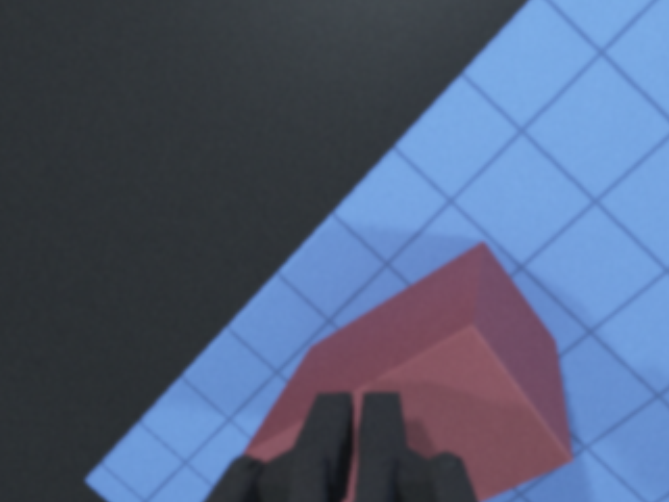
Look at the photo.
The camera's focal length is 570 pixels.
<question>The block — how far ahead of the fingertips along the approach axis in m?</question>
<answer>~0.012 metres</answer>
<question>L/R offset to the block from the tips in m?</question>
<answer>0.026 metres right</answer>
